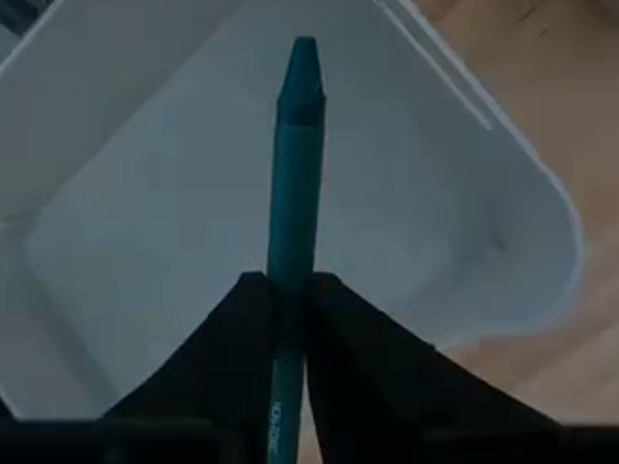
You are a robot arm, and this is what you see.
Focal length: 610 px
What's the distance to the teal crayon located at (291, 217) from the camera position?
0.096m.

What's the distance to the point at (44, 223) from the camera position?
0.258m.

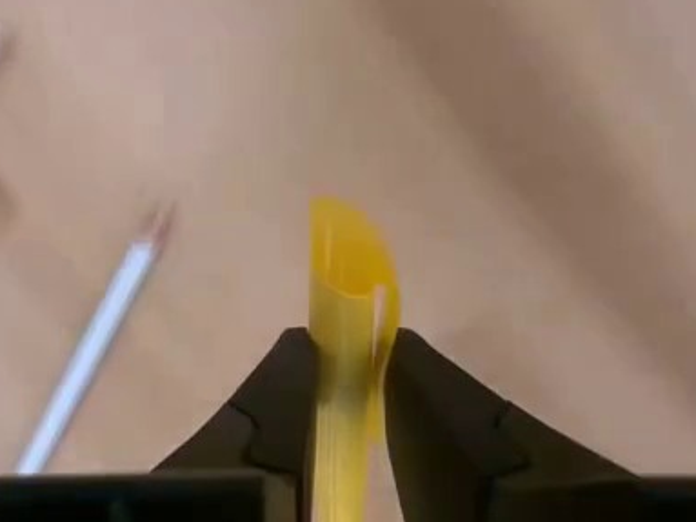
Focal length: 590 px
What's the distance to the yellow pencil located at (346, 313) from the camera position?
0.100m.

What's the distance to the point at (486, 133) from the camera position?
0.160m.

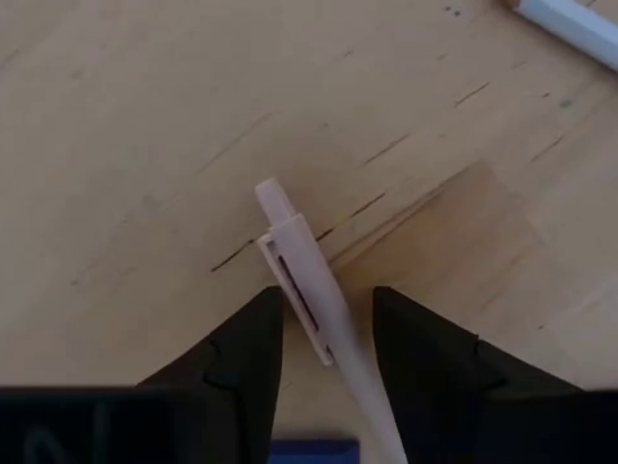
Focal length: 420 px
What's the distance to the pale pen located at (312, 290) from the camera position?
0.110m.

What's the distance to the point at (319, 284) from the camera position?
0.110m.

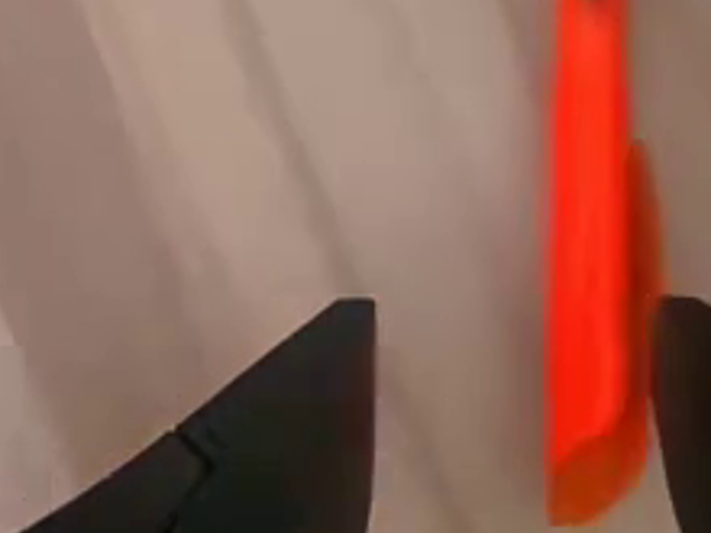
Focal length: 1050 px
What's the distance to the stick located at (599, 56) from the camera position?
0.149m.

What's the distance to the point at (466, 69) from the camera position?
0.158m.

